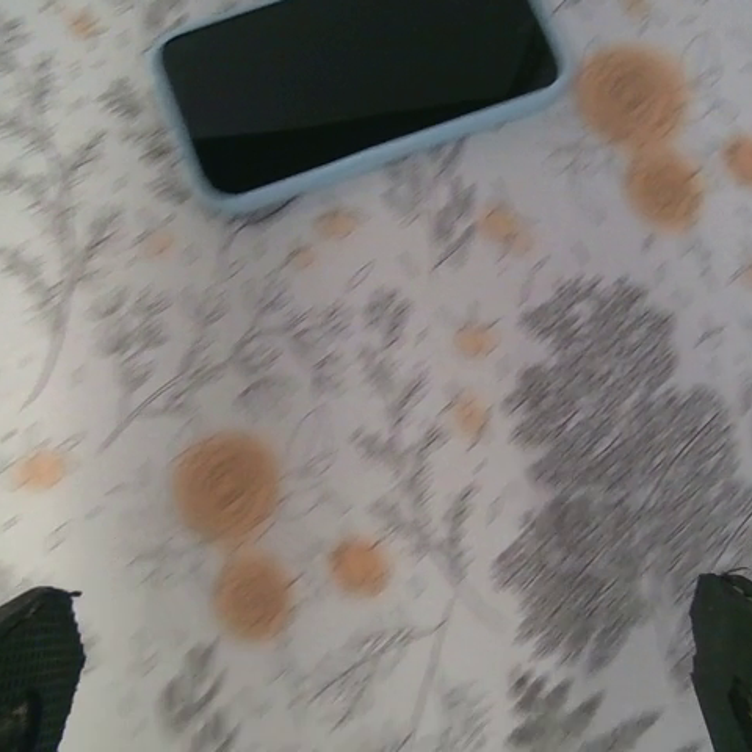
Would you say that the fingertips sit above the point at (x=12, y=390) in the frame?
No
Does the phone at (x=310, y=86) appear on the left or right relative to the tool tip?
Left
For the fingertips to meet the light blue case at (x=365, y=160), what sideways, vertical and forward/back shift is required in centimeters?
1.1 cm to the left; 3.9 cm up; 19.0 cm forward
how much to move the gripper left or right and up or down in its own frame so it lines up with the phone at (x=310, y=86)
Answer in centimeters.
3.2 cm to the left; 6.4 cm up
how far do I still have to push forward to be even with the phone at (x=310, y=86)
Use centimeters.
20.4 cm
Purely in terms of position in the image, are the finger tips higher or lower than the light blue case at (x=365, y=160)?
Lower
